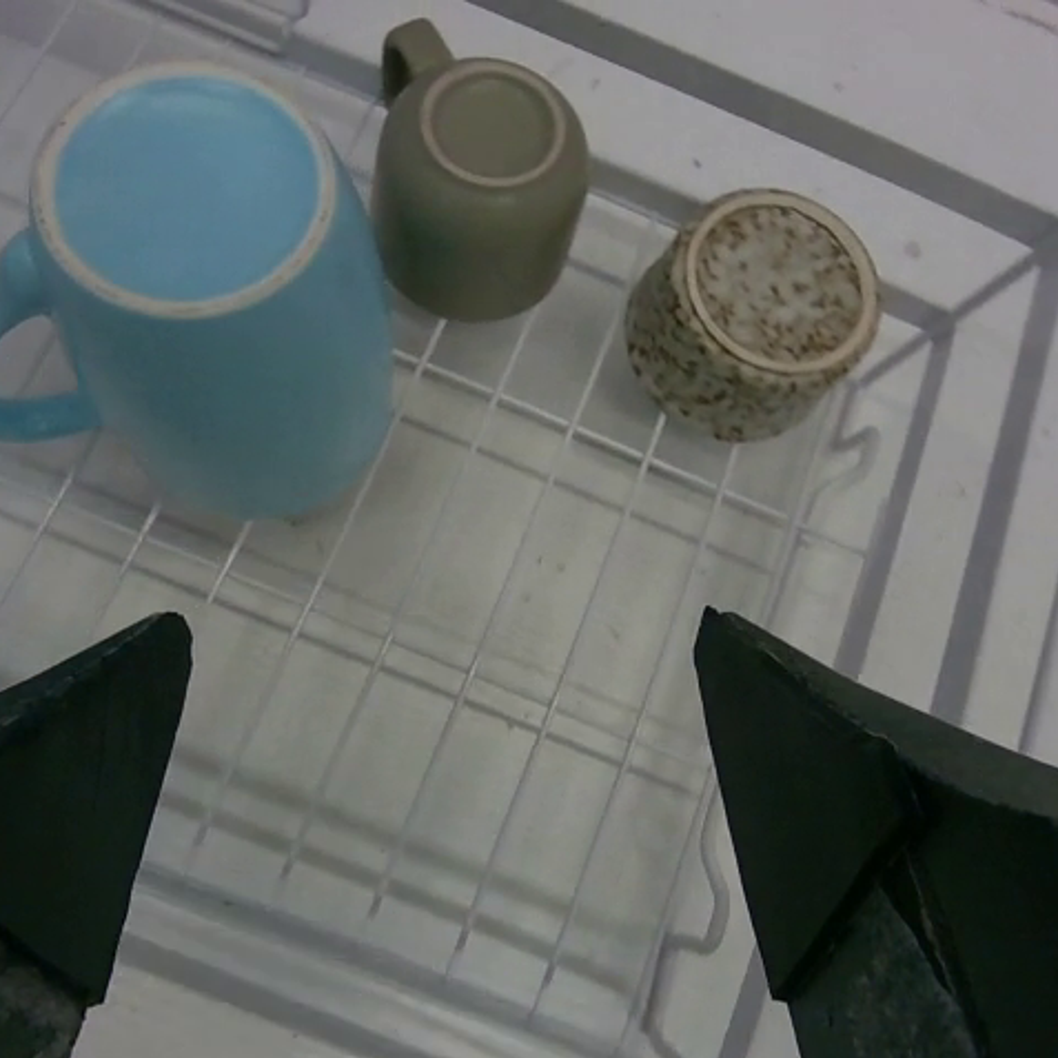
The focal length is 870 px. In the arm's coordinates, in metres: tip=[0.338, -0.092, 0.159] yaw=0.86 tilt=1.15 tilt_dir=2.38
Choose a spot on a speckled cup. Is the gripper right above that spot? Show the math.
Speckled cup: at (757, 309)
Spot straight below the gripper: (398, 744)
Error right in the image ≈ 0.095 m
Error up in the image ≈ 0.116 m
Image right, in the arm's axes = (cos(yaw), sin(yaw)) = (cos(0.86), sin(0.86)) = (0.652, 0.758)
Image up, in the arm's axes = (-sin(yaw), cos(yaw)) = (-0.758, 0.652)
Move = error right × image right + error up × image up = 0.095 × (0.652, 0.758) + 0.116 × (-0.758, 0.652) = (-0.026, 0.148) m
New position = tip + move = (0.338, -0.092) + (-0.026, 0.148) = (0.312, 0.056) m
Length of the move = √((-0.026)² + 0.148²) = 0.150 m
Lined up (within 0.02 m)? 0.150 ≥ 0.02, so no
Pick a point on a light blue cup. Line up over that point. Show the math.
Light blue cup: at (198, 260)
Spot straight below the gripper: (398, 744)
Error right in the image ≈ -0.046 m
Error up in the image ≈ 0.076 m
Image right, in the arm's axes = (cos(yaw), sin(yaw)) = (cos(0.86), sin(0.86)) = (0.652, 0.758)
Image up, in the arm's axes = (-sin(yaw), cos(yaw)) = (-0.758, 0.652)
Move = error right × image right + error up × image up = -0.046 × (0.652, 0.758) + 0.076 × (-0.758, 0.652) = (-0.088, 0.015) m
New position = tip + move = (0.338, -0.092) + (-0.088, 0.015) = (0.250, -0.077) m
Length of the move = √((-0.088)² + 0.015²) = 0.089 m
Lined up before moving (within 0.02 m)? 0.089 ≥ 0.02, so no
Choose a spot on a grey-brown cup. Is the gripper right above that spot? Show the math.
Grey-brown cup: at (480, 167)
Spot straight below the gripper: (398, 744)
Error right in the image ≈ 0.013 m
Error up in the image ≈ 0.143 m
Image right, in the arm's axes = (cos(yaw), sin(yaw)) = (cos(0.86), sin(0.86)) = (0.652, 0.758)
Image up, in the arm's axes = (-sin(yaw), cos(yaw)) = (-0.758, 0.652)
Move = error right × image right + error up × image up = 0.013 × (0.652, 0.758) + 0.143 × (-0.758, 0.652) = (-0.100, 0.103) m
New position = tip + move = (0.338, -0.092) + (-0.100, 0.103) = (0.238, 0.011) m
Length of the move = √((-0.100)² + 0.103²) = 0.144 m
Lined up (within 0.02 m)? 0.144 ≥ 0.02, so no
